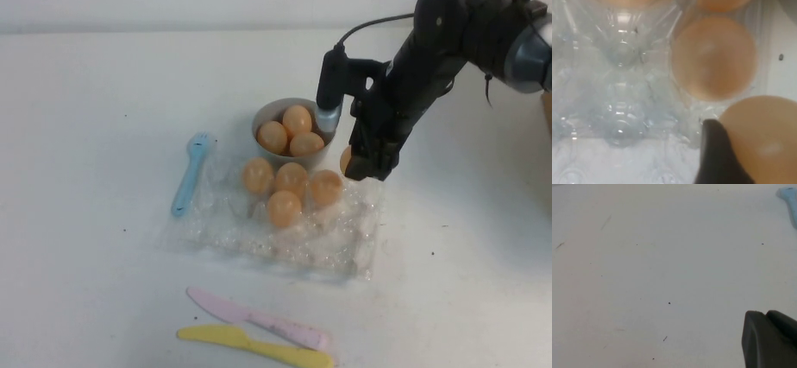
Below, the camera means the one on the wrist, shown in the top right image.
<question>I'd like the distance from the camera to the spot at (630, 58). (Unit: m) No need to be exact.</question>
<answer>0.20 metres.</answer>
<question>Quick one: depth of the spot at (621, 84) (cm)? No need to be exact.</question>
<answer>20 centimetres.</answer>
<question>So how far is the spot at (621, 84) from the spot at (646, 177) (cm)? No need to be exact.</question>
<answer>6 centimetres.</answer>
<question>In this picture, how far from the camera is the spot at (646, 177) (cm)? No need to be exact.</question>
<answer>21 centimetres.</answer>
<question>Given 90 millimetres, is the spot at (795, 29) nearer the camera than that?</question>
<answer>No.</answer>
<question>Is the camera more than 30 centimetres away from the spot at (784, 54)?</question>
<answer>No.</answer>
